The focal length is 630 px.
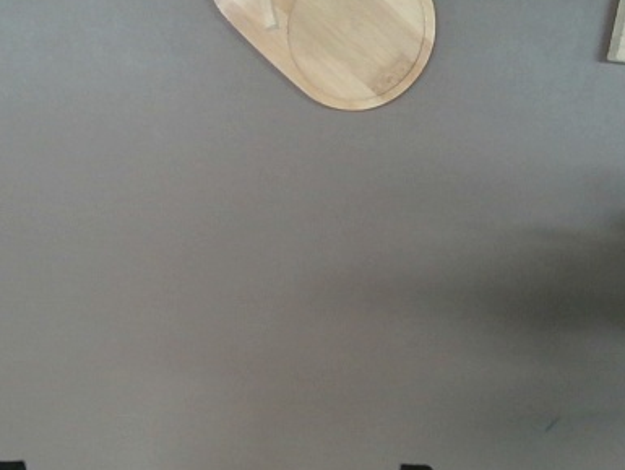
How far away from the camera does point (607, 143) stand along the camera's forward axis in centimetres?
60.9

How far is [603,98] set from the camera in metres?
0.60

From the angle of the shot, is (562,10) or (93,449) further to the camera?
(93,449)

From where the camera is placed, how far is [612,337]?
0.65 m

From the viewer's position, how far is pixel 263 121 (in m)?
0.58

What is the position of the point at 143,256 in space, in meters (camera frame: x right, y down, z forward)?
(-0.165, 0.021, 0.602)

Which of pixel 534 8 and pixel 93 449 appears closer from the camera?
pixel 534 8

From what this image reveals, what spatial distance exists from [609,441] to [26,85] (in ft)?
2.24

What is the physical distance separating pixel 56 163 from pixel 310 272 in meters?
0.27

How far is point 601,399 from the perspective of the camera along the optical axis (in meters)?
0.67

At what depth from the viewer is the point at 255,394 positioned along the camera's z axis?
0.64 metres

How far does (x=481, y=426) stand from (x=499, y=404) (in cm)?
3.1

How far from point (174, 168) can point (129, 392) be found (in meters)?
0.24

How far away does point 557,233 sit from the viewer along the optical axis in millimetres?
624

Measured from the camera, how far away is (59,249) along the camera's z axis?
59.5 cm

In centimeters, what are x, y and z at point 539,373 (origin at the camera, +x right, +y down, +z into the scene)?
(22.9, 14.0, 65.4)

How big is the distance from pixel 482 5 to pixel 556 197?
0.19m

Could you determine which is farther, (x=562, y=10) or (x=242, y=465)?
(x=242, y=465)

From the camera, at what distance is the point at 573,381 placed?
2.161 ft

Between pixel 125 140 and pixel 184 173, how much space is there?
0.203 feet

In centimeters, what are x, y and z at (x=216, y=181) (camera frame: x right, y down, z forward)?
(-9.1, -5.0, 59.2)
